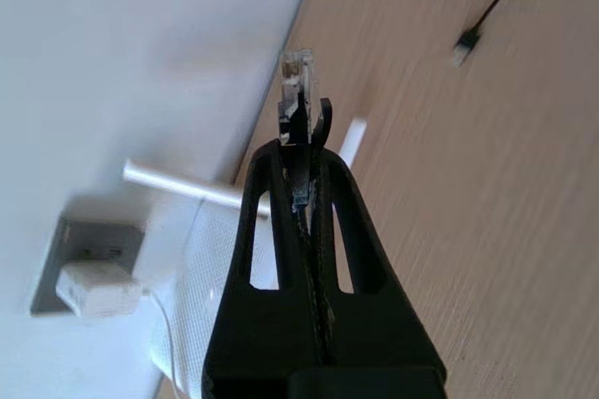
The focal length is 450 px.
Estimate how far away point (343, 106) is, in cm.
43.9
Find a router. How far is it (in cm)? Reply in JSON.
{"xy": [203, 267], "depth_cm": 46.8}
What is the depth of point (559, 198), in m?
0.32
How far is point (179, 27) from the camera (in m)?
0.40
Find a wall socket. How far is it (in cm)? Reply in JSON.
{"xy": [64, 246], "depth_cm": 38.4}
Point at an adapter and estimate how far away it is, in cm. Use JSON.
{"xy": [97, 288], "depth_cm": 36.9}
